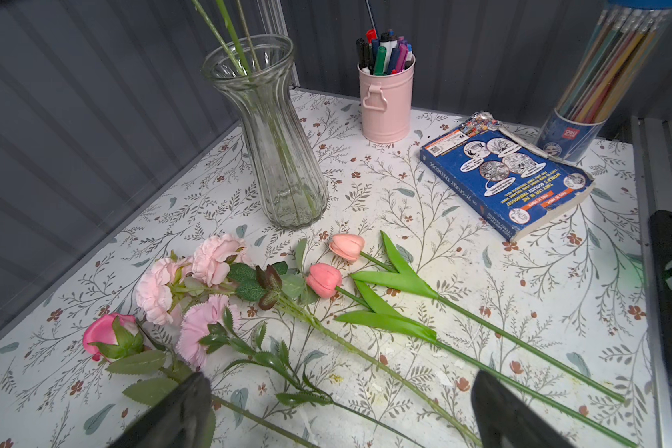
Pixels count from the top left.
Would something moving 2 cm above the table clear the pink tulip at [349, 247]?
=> No.
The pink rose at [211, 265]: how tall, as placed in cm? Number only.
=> 6.1
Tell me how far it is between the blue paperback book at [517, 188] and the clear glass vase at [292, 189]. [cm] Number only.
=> 30.4
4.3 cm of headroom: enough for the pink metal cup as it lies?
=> No.
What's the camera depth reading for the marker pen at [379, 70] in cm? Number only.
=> 42.4
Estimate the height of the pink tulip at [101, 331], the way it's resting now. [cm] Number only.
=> 4.3
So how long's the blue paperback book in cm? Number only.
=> 19.5
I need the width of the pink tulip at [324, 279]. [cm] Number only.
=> 3.8
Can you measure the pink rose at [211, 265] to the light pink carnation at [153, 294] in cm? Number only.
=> 6.8
